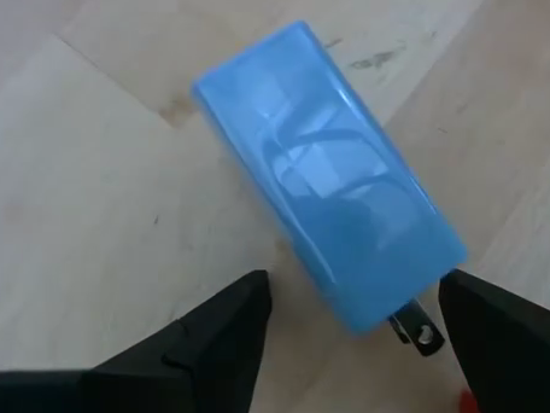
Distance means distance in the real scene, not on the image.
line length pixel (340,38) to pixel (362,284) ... 2.8 inches
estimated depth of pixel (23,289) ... 4.1 inches
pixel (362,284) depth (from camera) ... 2.9 inches
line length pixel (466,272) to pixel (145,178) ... 3.5 inches
